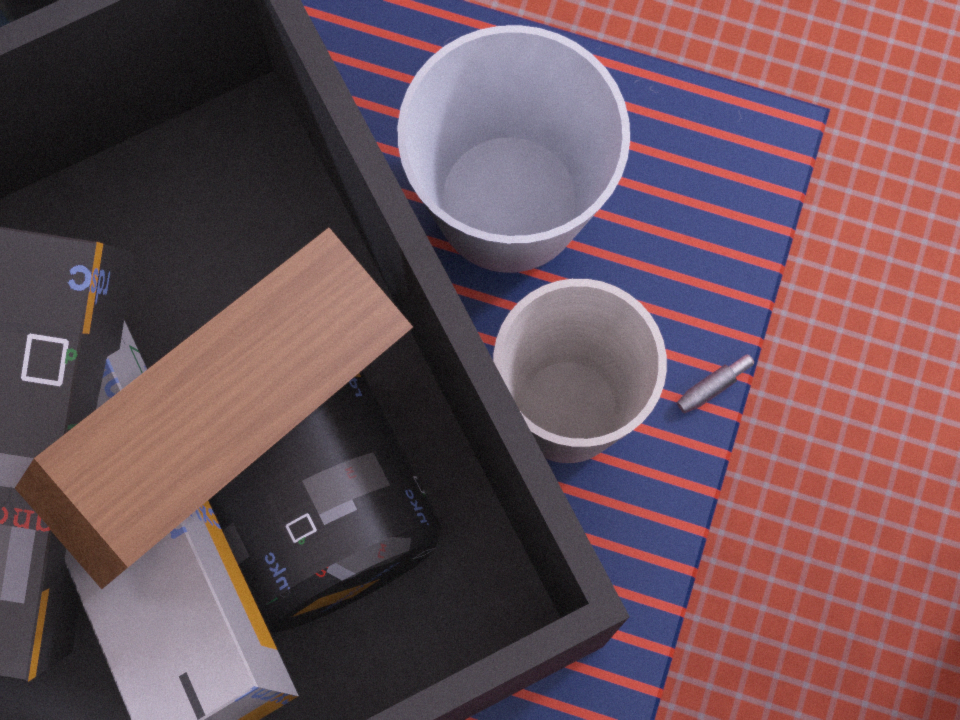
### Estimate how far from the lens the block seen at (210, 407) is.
about 0.583m

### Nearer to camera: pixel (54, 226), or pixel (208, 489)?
pixel (208, 489)

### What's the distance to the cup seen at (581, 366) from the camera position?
about 0.741m

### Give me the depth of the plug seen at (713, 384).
about 0.734m

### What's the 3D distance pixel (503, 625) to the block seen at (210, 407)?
about 0.189m

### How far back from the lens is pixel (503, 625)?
about 0.715m

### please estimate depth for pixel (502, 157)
about 0.764m

